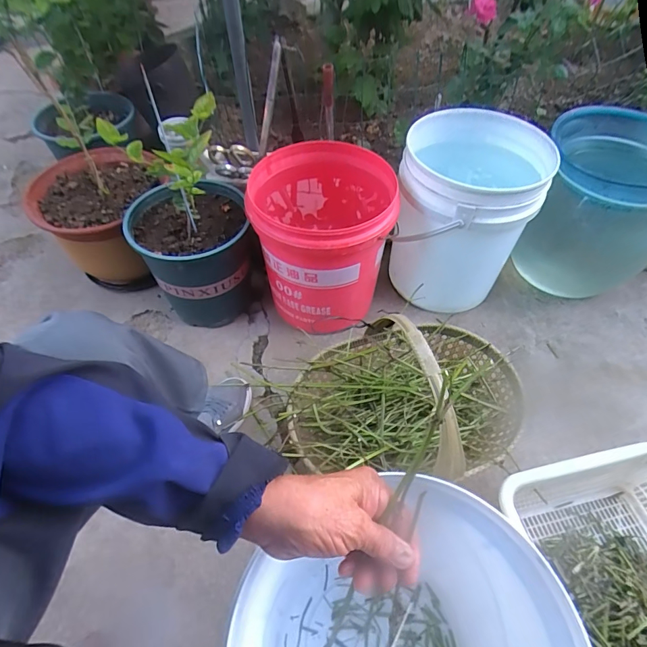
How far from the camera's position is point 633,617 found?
0.610 metres

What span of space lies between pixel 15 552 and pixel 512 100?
1.657m

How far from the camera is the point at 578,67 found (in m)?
1.350

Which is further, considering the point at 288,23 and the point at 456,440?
the point at 288,23

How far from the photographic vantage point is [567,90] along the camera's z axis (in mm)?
1392

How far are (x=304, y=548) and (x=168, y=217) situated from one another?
0.775m

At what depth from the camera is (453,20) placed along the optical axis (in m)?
1.866

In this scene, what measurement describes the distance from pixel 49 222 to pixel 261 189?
47.1 centimetres

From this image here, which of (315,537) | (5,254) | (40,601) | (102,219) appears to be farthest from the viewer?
(5,254)

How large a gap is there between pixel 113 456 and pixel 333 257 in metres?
0.544

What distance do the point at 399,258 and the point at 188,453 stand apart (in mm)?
770

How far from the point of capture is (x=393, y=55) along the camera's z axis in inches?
49.04

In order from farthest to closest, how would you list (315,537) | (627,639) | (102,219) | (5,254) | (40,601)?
1. (5,254)
2. (102,219)
3. (627,639)
4. (40,601)
5. (315,537)

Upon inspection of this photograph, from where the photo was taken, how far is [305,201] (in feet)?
3.713

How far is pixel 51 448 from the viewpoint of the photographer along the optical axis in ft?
0.935

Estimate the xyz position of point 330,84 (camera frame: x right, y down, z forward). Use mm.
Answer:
(14, -484, 839)

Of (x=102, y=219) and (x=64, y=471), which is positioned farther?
(x=102, y=219)

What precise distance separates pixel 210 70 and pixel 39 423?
1.357 meters

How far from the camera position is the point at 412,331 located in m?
0.643

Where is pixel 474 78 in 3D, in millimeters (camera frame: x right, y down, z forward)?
(357, -581, 983)

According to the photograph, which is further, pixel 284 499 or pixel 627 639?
pixel 627 639

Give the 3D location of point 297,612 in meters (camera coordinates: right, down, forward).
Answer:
(-0.041, 0.453, 0.651)

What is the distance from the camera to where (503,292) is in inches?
42.24
